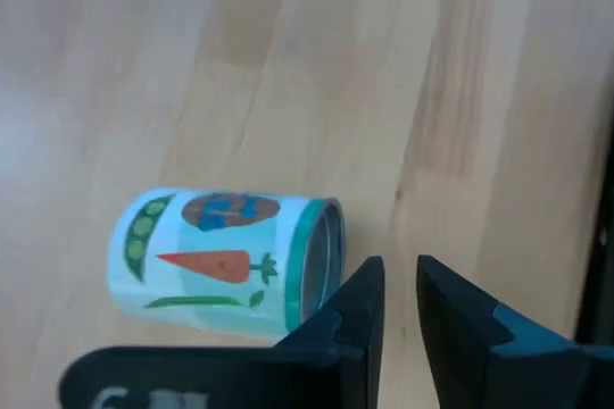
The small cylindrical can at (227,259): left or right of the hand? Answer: left
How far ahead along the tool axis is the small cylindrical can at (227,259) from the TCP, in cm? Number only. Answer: 2.6
